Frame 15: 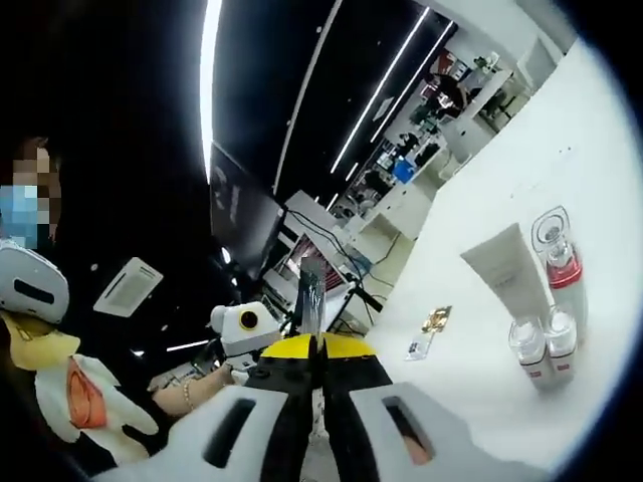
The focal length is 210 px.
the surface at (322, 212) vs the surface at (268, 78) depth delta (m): 3.25
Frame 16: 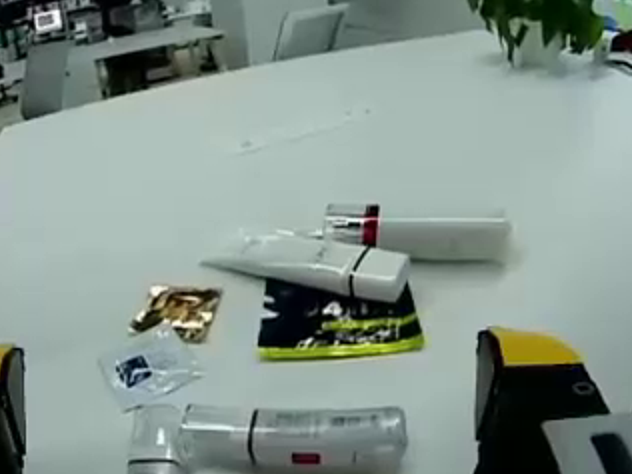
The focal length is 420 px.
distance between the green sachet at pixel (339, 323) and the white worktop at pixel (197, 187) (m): 0.30
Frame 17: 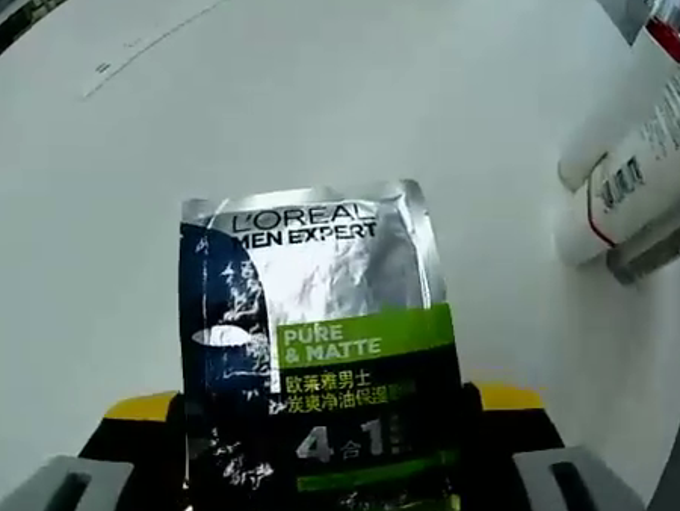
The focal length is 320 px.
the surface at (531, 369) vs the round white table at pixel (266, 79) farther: round white table at pixel (266, 79)
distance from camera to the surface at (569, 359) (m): 0.13
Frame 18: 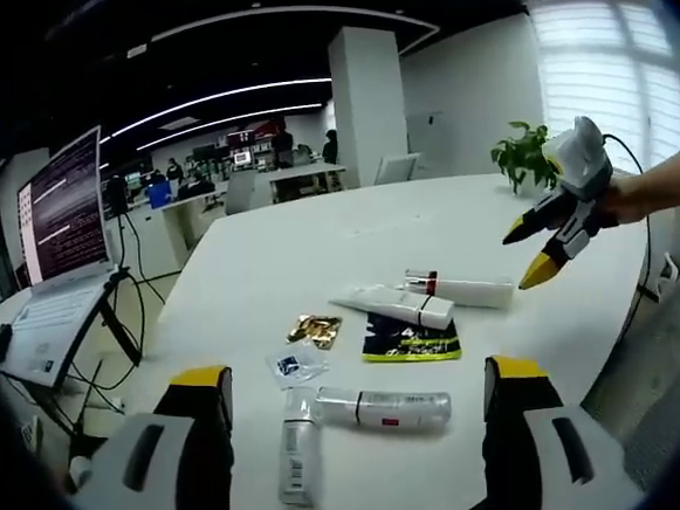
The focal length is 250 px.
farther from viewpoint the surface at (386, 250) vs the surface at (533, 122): surface at (533, 122)
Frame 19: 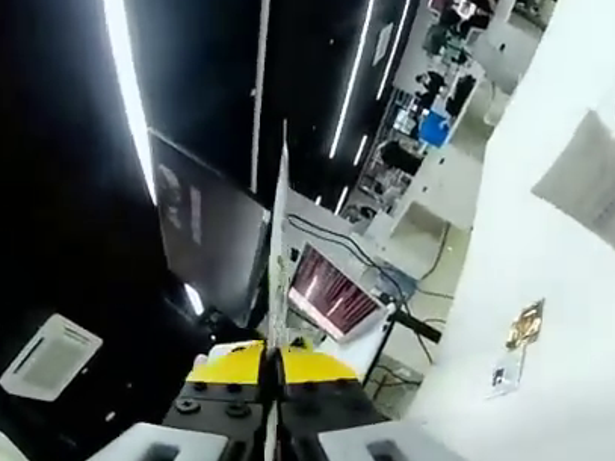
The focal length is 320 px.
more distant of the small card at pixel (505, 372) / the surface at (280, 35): surface at (280, 35)
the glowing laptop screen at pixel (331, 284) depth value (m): 0.76
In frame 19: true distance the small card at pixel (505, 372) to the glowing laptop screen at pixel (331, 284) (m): 0.48
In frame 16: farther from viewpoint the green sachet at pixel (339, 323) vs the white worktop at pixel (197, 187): white worktop
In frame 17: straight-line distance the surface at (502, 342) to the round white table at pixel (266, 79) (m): 0.21
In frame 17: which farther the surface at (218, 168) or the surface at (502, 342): surface at (218, 168)
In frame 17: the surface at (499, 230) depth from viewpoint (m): 0.16
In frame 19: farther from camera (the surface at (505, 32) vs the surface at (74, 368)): surface at (74, 368)
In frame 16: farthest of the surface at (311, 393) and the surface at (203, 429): surface at (311, 393)
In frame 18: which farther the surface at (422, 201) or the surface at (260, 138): surface at (260, 138)
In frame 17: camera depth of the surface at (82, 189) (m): 0.15
